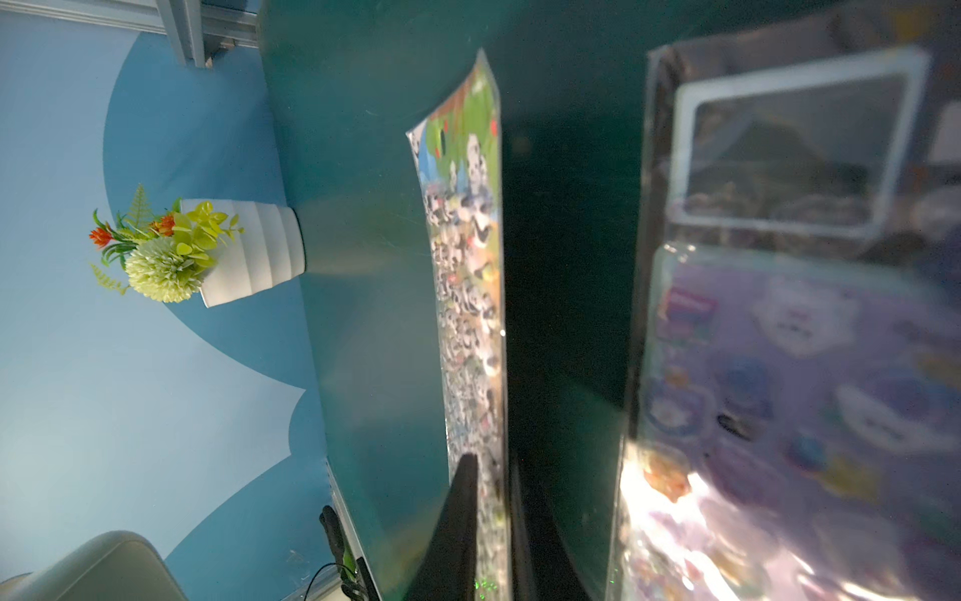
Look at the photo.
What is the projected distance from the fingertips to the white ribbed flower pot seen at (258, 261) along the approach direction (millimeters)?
roughly 322 millimeters
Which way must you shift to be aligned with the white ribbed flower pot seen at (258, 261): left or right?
left
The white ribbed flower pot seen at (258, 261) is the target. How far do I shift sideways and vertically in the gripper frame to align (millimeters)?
left 280 millimeters and down 68 millimeters
